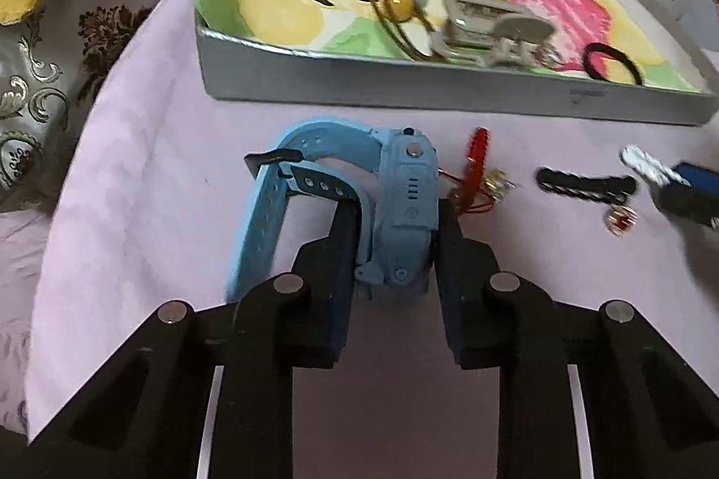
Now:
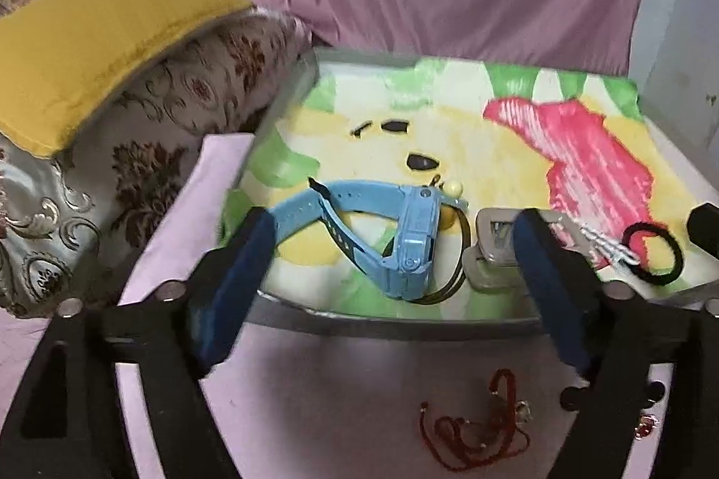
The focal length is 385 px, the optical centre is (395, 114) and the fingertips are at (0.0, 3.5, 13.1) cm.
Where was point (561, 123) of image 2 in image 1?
out of view
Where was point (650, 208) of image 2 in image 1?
[609, 38]
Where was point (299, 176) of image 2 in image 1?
out of view
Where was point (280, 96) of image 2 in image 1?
out of view
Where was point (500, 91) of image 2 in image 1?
out of view
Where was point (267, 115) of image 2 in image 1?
out of view
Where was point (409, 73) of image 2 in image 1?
out of view
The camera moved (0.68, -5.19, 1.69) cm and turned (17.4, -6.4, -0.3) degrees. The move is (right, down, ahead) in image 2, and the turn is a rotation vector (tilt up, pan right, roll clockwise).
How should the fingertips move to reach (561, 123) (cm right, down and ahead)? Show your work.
Match in image 1: out of view, so can't triangulate
Depth by eye ≈ 33.2 cm
Right of the camera ≈ 15.3 cm
Down from the camera ≈ 0.9 cm
From the fingertips = (right, down, depth) − fingertips = (15.3, 0.9, 33.2) − (0.0, 3.5, 13.1) = (15.3, -2.6, 20.1) cm
Between the fingers? no
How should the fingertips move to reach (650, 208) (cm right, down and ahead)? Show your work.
Match in image 1: (609, 38)
Lens distortion: too large to triangulate
Depth by eye ≈ 24.4 cm
Right of the camera ≈ 19.9 cm
Down from the camera ≈ 7.3 cm
From the fingertips = (right, down, depth) − fingertips = (19.9, 7.3, 24.4) − (0.0, 3.5, 13.1) = (19.9, 3.8, 11.3) cm
Between the fingers? no
